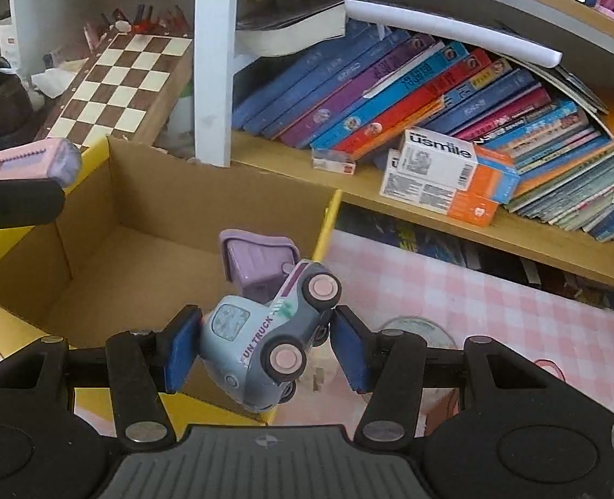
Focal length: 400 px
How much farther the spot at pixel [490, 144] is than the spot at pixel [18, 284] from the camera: 17.9 cm.
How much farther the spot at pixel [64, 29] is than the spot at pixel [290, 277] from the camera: 43.8 cm.
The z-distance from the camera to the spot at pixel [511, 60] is 39.2 cm.
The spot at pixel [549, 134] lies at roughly 42.0 cm from the camera.
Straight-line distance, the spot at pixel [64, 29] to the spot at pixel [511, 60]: 74.7 cm.
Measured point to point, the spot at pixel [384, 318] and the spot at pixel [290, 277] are 28.3 cm apart.
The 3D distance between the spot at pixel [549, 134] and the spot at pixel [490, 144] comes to 8.2 cm.
